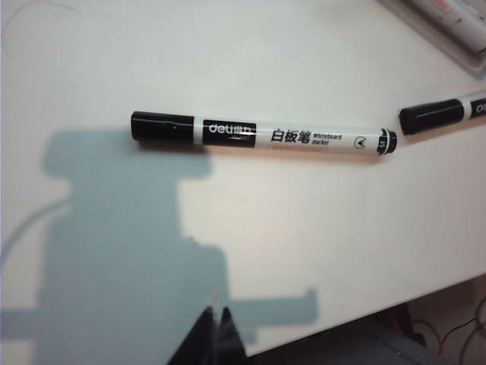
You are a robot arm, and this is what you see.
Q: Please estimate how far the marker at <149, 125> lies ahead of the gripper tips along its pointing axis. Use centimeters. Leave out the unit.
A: 10.1
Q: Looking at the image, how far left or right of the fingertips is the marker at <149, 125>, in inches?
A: left: 1.7
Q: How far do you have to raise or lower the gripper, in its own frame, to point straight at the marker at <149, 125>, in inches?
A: up: 0.8
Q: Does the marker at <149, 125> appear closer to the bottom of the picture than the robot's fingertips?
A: no
